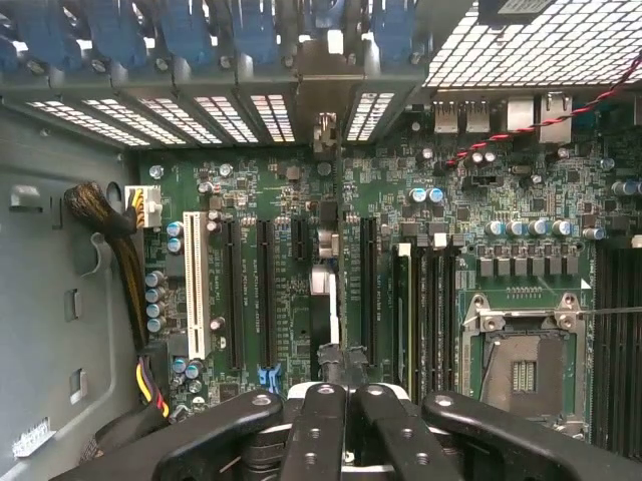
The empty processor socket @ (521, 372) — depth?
I'd estimate 241 millimetres.
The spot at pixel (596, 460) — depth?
I'd estimate 78 millimetres.
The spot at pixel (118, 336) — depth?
I'd estimate 221 millimetres.
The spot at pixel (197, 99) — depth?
I'd estimate 143 millimetres.
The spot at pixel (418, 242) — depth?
I'd estimate 221 millimetres.
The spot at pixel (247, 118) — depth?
I'd estimate 172 millimetres.
